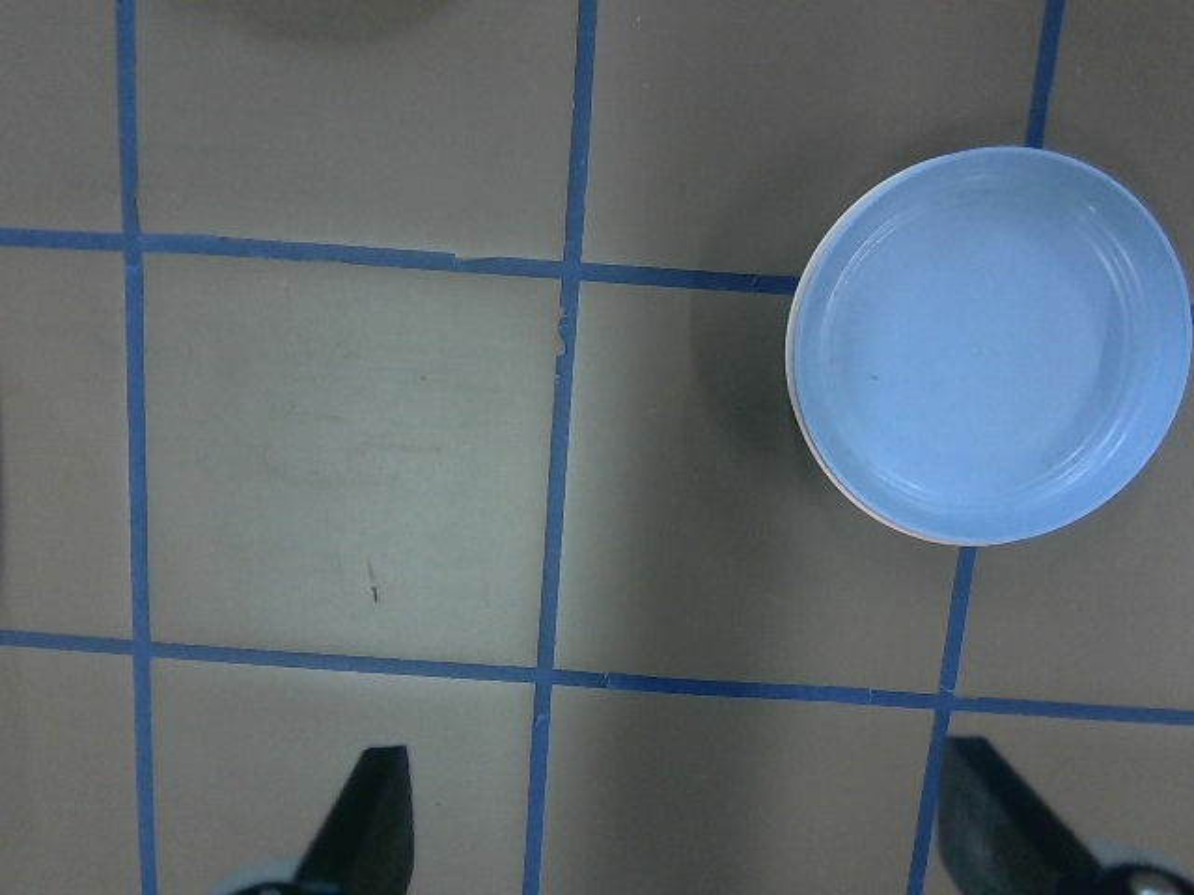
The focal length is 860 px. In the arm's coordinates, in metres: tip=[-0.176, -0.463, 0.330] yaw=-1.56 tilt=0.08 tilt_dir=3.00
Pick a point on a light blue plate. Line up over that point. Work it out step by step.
Light blue plate: at (989, 325)
Where the gripper would land: (630, 443)
Offset right in the picture: about 0.199 m
Offset up in the picture: about 0.067 m
Picture right, in the arm's axes = (cos(yaw), sin(yaw)) = (cos(-1.56), sin(-1.56)) = (0.011, -1.000)
Picture up, in the arm's axes = (-sin(yaw), cos(yaw)) = (1.000, 0.011)
Move = offset right * picture right + offset up * picture up = 0.199 * (0.011, -1.000) + 0.067 * (1.000, 0.011) = (0.069, -0.198) m
Target = tip + move = (-0.176, -0.463) + (0.069, -0.198) = (-0.107, -0.661) m
Distance to move = sqrt(0.069^2 + (-0.198)^2) = 0.210 m
Lined up already (within 0.02 m)? 0.210 >= 0.02, so no
